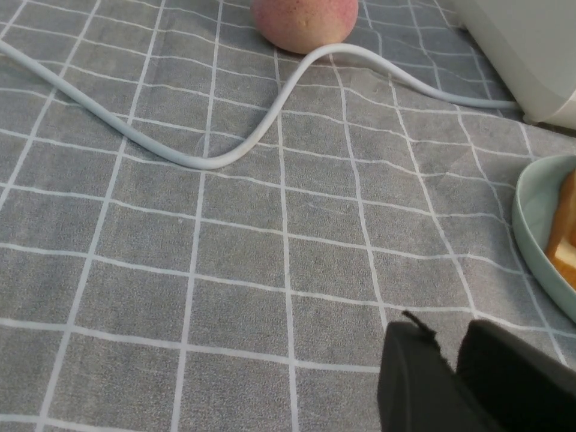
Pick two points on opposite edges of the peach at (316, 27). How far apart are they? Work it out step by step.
Actual size ≈ 7.3 cm
Endpoints: (256, 27), (353, 27)
Apparent size = 353 - 256 = 97 px
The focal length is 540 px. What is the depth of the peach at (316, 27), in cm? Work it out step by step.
Distance = focal length · actual size / apparent size = 540 · 7.3 / 97 = 40.6 cm
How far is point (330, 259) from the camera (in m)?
0.28
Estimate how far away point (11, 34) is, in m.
0.35
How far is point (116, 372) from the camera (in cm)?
20.9
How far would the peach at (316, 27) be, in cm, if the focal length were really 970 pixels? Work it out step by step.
Distance = focal length · actual size / apparent size = 970 · 7.3 / 97 = 73.0 cm
